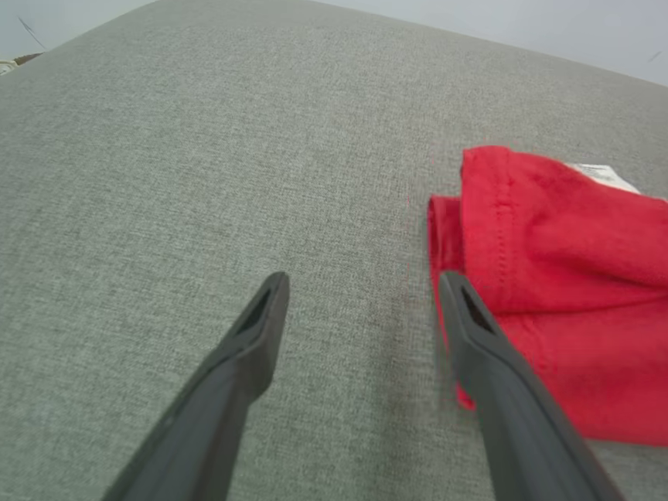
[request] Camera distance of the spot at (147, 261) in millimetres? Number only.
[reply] 152
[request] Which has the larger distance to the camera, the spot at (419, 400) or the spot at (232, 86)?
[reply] spot at (232, 86)
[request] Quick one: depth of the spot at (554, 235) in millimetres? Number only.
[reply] 135
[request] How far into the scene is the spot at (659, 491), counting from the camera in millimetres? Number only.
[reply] 119
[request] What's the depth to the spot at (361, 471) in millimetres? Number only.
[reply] 119
